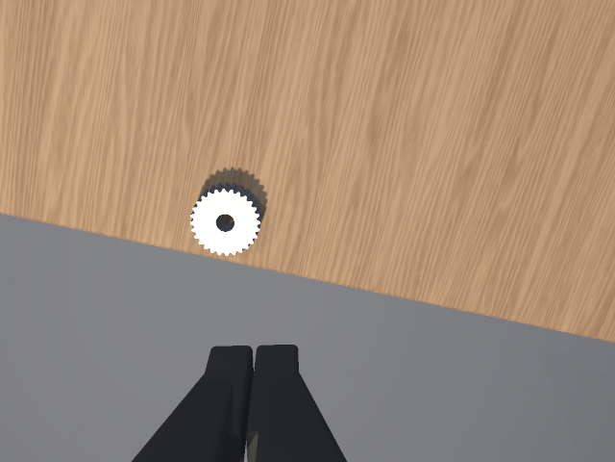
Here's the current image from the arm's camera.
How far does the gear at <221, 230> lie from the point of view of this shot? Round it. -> roughly 0.36 m
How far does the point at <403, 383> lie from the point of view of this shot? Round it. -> roughly 1.48 m
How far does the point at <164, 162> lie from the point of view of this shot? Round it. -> roughly 0.36 m
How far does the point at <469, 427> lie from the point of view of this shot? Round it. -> roughly 1.52 m
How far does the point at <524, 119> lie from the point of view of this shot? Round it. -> roughly 0.36 m
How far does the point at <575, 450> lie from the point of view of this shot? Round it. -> roughly 1.55 m
